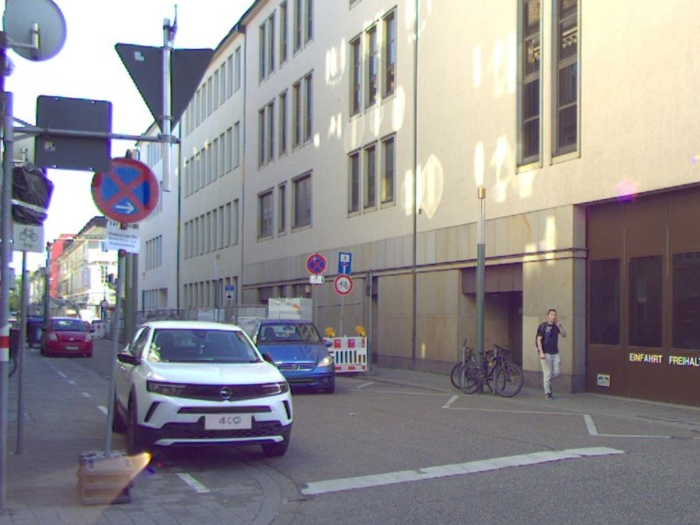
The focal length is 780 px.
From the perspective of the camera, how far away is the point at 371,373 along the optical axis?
69.1 ft

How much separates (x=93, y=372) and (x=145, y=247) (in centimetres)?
4751

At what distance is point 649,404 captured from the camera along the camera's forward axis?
1358cm

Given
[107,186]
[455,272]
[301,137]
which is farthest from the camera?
[301,137]

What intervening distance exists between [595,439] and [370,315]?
18417mm

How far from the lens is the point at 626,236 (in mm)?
16249

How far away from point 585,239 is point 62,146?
13048 millimetres

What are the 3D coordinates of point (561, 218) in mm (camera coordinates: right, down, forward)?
(4837, -963, 17464)

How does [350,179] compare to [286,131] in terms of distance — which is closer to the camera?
[350,179]

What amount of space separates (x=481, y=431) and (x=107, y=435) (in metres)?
4.79

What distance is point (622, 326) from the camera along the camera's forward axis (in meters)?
16.2

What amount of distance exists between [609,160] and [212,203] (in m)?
34.2

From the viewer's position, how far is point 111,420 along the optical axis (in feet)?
36.4

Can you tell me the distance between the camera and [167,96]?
7037mm

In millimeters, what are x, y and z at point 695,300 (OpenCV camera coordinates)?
(5743, 588, 12435)

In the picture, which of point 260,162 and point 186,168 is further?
point 186,168

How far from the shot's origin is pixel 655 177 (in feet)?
48.8

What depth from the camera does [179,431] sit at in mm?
8295

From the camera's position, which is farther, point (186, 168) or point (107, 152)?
point (186, 168)

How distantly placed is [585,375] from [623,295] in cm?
205

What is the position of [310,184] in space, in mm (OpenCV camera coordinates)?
(-1548, -3017, 32163)

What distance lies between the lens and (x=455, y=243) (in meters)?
21.7

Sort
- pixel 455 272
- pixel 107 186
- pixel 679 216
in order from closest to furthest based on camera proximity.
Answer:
1. pixel 107 186
2. pixel 679 216
3. pixel 455 272
